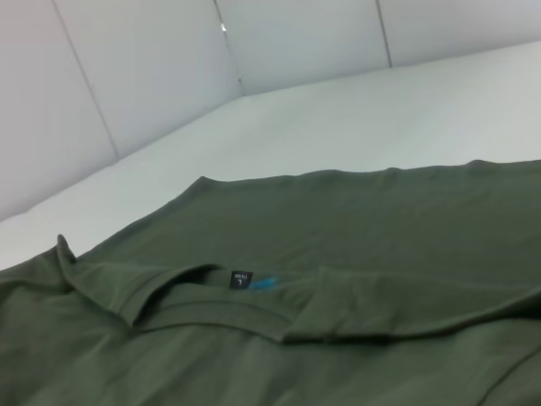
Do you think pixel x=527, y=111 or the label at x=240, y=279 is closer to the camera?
The label at x=240, y=279.
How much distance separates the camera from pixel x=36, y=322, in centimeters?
49.2 centimeters.
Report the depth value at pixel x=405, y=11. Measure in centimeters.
103.2 centimeters.
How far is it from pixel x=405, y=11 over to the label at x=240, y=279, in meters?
0.747 meters.
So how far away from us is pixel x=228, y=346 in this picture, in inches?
14.8 inches.
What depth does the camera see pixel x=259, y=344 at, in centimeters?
36.6 centimeters.
